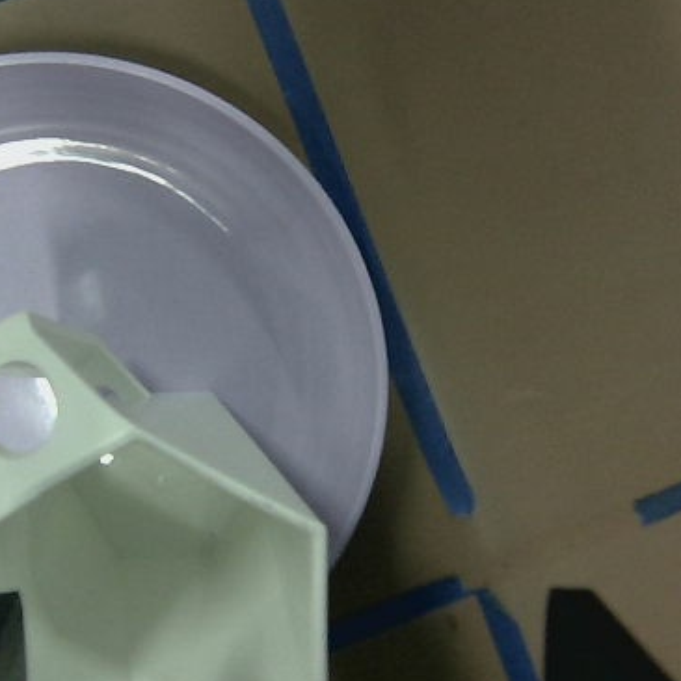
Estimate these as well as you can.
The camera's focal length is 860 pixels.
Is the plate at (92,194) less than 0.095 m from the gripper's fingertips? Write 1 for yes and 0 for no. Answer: 0
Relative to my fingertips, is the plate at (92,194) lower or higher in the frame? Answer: higher
